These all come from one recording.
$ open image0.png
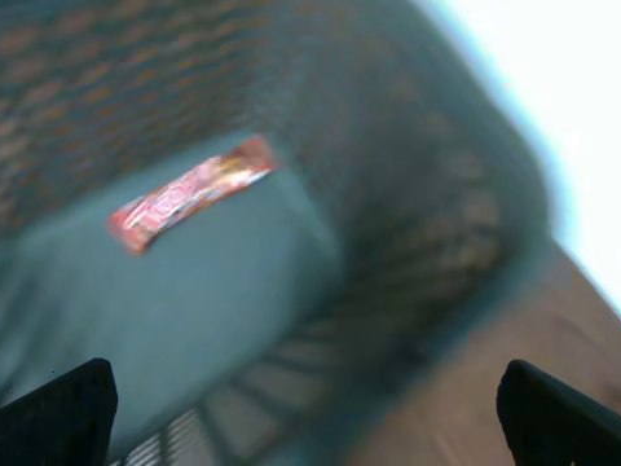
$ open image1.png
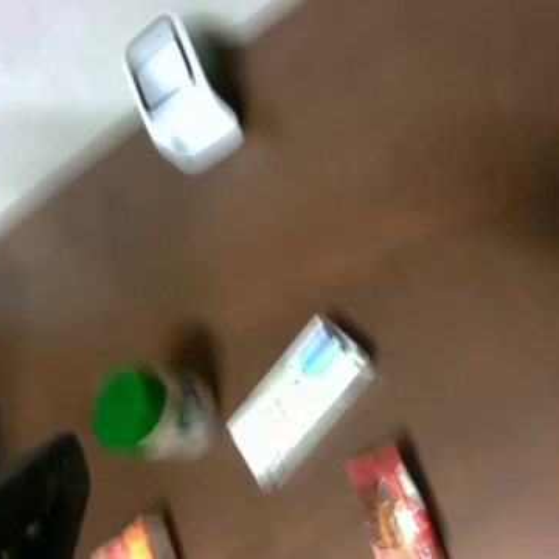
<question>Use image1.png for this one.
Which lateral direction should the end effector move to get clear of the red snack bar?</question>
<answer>Left.</answer>
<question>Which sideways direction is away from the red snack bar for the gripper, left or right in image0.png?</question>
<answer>Right.</answer>
